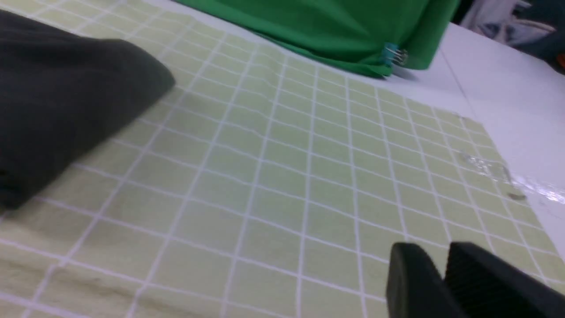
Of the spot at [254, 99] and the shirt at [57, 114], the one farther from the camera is the spot at [254, 99].
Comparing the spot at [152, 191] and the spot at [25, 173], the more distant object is the spot at [152, 191].
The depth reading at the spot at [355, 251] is three hundred thirty-two millimetres.
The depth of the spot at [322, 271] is three hundred four millimetres.
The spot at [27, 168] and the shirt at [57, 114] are forty-seven millimetres apart.
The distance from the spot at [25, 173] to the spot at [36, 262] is fifty-nine millimetres.
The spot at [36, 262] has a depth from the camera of two hundred thirty-five millimetres.
